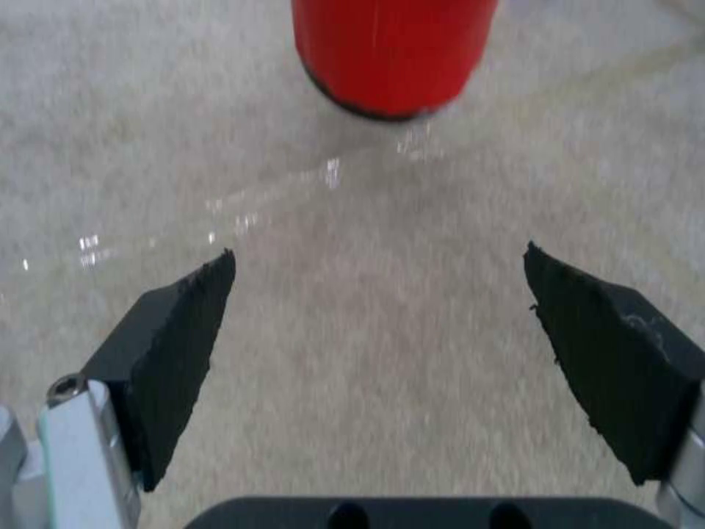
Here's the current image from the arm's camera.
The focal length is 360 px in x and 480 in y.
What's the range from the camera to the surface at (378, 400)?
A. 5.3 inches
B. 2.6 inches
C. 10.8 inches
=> C
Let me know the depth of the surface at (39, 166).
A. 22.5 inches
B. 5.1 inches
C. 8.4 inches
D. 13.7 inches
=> D
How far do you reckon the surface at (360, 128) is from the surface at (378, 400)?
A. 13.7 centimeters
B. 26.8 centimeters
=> B
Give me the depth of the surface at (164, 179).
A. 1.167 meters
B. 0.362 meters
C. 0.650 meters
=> B
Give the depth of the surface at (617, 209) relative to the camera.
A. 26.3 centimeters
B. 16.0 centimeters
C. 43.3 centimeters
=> C
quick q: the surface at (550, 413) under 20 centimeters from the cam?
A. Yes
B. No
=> B
